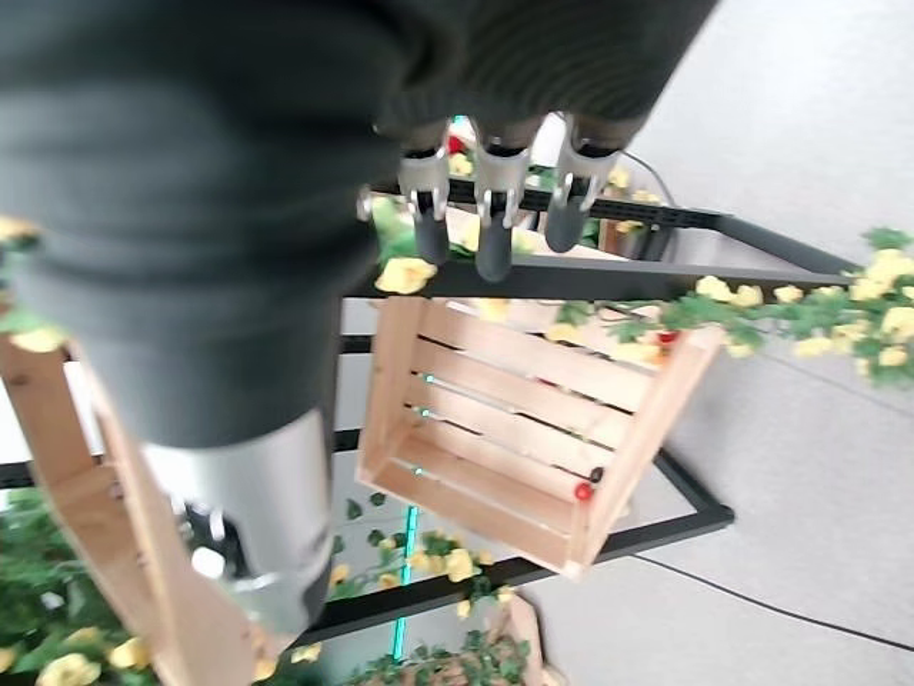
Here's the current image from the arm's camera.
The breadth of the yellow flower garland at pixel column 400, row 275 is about 1.0 inches.
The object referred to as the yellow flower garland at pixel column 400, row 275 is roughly 1.6 inches long.
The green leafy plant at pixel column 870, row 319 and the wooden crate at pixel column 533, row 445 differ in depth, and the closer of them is the green leafy plant.
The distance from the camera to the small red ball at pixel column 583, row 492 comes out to 29.5 inches.
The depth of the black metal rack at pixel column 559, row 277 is 15.6 inches.
